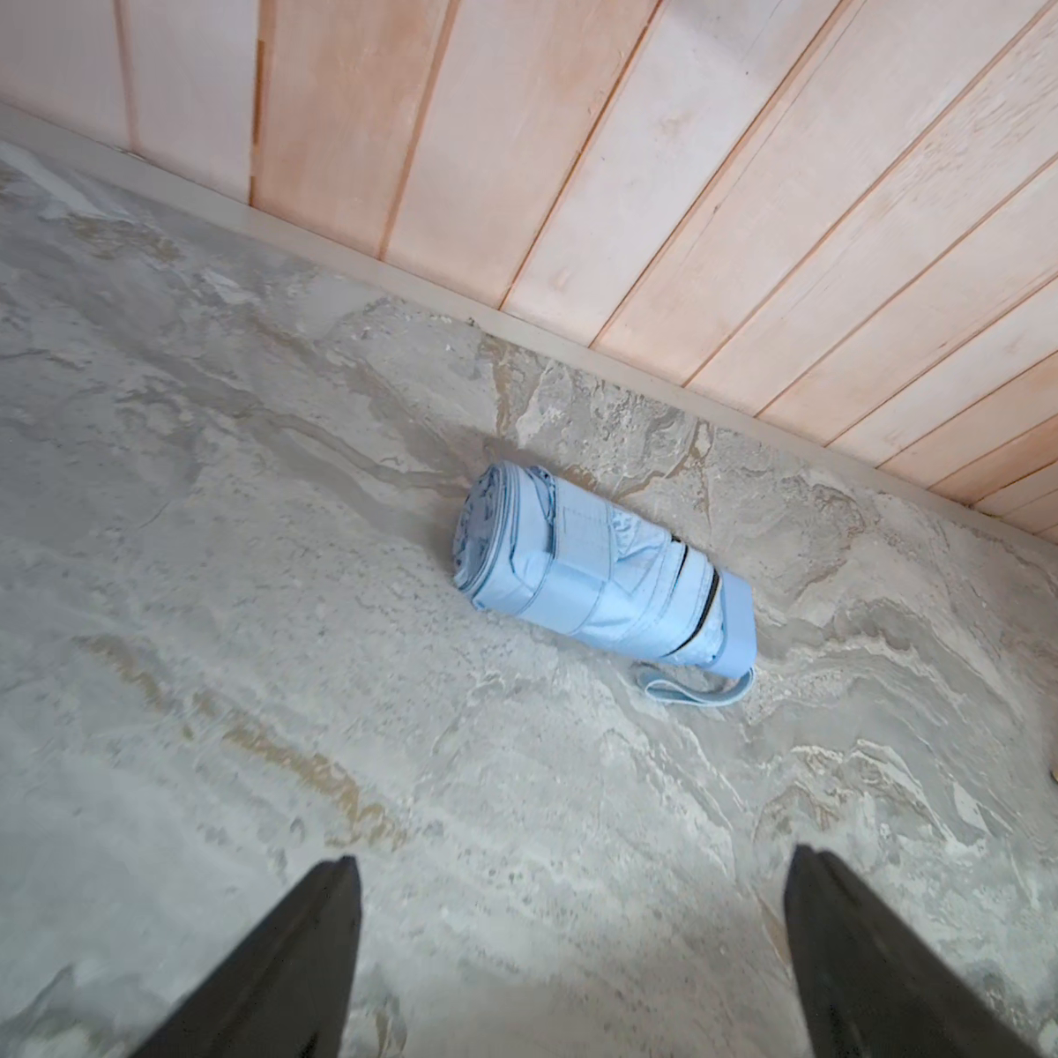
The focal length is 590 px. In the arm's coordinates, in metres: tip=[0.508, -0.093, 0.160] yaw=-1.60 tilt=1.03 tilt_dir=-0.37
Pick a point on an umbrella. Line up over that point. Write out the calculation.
Umbrella: pixel (599, 581)
Going straight down, the gripper lands at: (378, 873)
Offset right in the image ~ 0.066 m
Offset up in the image ~ 0.100 m
Image right, in the arm's axes = (cos(yaw), sin(yaw)) = (cos(-1.60), sin(-1.60)) = (-0.029, -1.000)
Image up, in the arm's axes = (-sin(yaw), cos(yaw)) = (1.000, -0.029)
Move = offset right * image right + offset up * image up = 0.066 * (-0.029, -1.000) + 0.100 * (1.000, -0.029) = (0.098, -0.069) m
Target = tip + move = (0.508, -0.093) + (0.098, -0.069) = (0.606, -0.162) m
Length of the move = sqrt(0.098**2 + (-0.069)**2) = 0.120 m
Already lined up (within 0.02 m)? 0.120 >= 0.02, so no
